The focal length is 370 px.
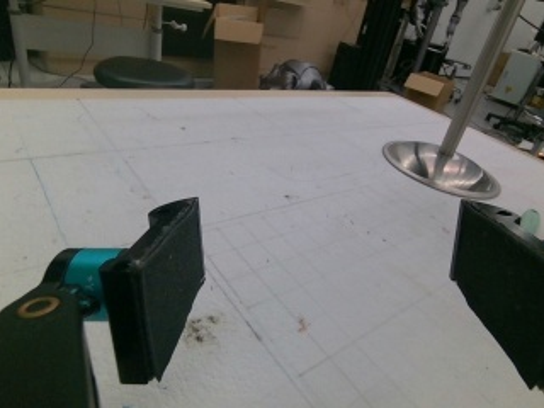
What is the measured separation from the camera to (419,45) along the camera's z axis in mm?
3363

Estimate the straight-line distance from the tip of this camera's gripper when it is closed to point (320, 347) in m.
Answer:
0.107

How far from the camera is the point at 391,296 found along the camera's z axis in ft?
0.775

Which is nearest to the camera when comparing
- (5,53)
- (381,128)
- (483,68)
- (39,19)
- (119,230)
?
(119,230)

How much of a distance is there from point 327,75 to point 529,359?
3475 millimetres

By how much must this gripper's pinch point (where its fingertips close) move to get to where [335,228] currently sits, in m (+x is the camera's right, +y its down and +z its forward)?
(0.034, 0.013, 0.180)

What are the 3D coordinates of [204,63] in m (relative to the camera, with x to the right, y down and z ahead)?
(-0.453, -0.953, 2.516)

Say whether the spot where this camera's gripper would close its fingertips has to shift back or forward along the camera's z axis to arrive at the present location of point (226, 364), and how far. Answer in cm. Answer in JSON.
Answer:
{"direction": "forward", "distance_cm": 6.3}

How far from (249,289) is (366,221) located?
0.134m

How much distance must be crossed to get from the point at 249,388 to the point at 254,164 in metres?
0.230

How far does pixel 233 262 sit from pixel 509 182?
0.403 m

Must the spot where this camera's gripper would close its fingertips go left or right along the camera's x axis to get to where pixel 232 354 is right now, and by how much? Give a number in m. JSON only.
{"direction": "left", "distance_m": 0.036}

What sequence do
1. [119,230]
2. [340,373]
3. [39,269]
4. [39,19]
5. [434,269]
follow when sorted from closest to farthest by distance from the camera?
1. [340,373]
2. [39,269]
3. [119,230]
4. [434,269]
5. [39,19]

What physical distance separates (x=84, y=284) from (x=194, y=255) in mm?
24

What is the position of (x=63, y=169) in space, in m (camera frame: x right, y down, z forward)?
(-0.160, -0.027, 0.290)

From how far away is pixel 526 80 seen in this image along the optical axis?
11.197 feet

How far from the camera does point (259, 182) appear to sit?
13.01 inches

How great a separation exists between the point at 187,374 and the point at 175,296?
10.8 cm

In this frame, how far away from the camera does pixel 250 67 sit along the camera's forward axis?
7.418 ft

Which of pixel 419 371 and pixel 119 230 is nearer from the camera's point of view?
pixel 419 371

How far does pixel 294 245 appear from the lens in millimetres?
263

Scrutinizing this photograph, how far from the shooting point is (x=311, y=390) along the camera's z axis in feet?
0.563

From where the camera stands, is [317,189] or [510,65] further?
[510,65]

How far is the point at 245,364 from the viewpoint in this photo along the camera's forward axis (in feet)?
0.580

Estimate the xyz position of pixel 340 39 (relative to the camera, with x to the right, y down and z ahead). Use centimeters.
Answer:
(61.0, -145.2, 321.2)

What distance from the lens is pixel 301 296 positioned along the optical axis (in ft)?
0.728
